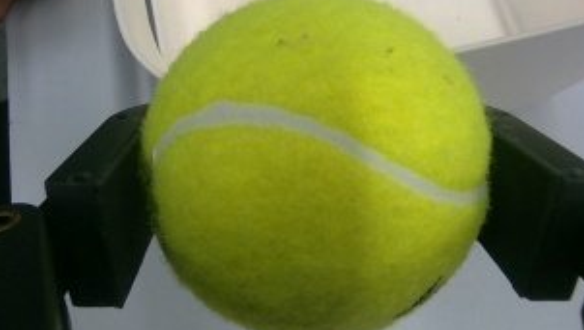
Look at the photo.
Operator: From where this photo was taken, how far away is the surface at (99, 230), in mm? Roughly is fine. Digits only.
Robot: 70
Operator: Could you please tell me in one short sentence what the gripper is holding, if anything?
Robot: The gripper is holding a yellow-green tennis ball.
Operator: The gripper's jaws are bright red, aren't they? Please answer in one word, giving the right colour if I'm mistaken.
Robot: Black
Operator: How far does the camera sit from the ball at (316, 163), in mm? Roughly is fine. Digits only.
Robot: 60
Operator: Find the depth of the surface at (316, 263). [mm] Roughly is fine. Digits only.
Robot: 63
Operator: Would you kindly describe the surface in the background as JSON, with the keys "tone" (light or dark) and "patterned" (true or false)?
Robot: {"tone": "light", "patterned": false}
